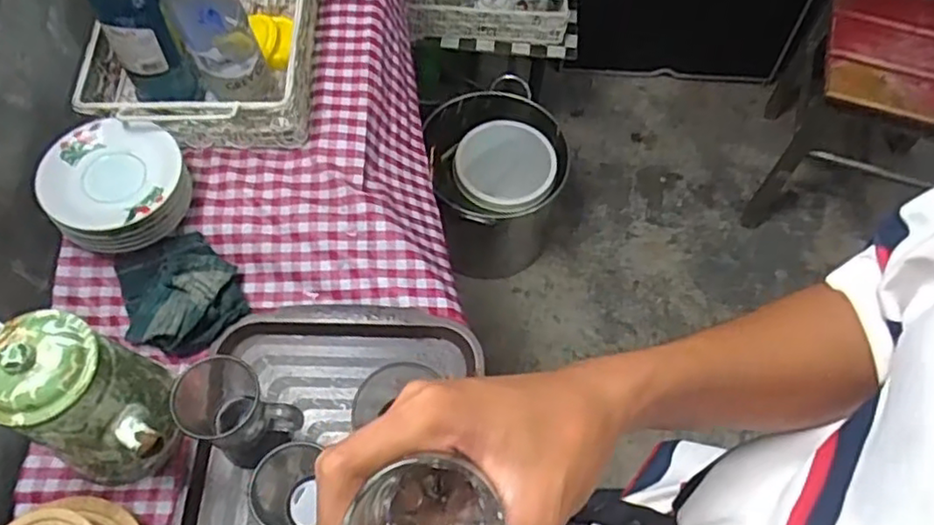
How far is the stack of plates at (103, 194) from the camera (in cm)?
75.9
